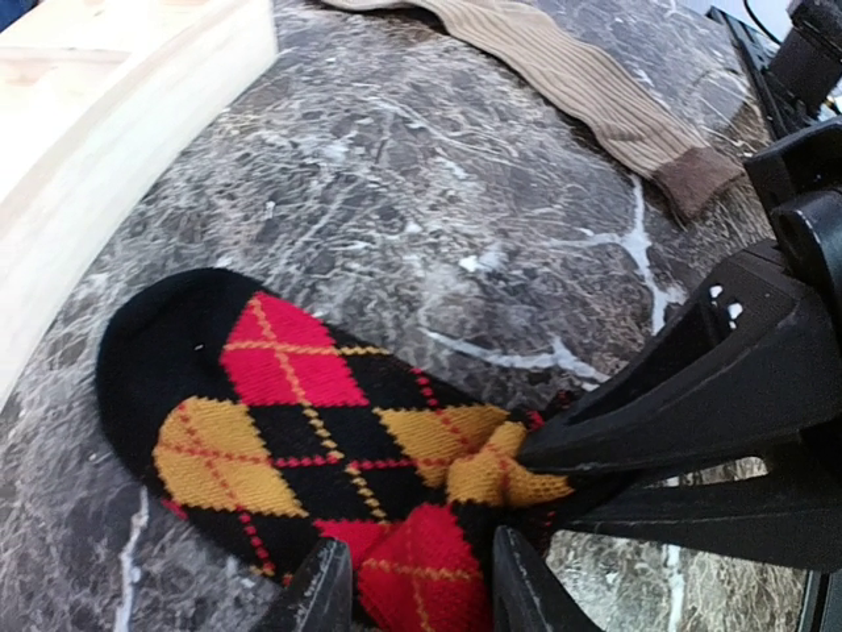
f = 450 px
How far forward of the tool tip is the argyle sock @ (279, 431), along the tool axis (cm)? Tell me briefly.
Approximately 3.5 cm.

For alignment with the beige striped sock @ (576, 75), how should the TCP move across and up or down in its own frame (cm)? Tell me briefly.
It's 9.3 cm to the right and 12.4 cm up.

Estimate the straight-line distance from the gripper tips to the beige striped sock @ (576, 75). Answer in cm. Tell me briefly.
That's about 25.2 cm.

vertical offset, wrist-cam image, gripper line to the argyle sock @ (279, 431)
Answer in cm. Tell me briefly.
Should be 0.9 cm up.

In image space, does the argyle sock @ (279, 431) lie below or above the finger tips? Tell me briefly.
The argyle sock @ (279, 431) appears above the finger tips in the image.

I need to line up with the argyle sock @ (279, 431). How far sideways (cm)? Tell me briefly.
It comes to 3.9 cm to the left.

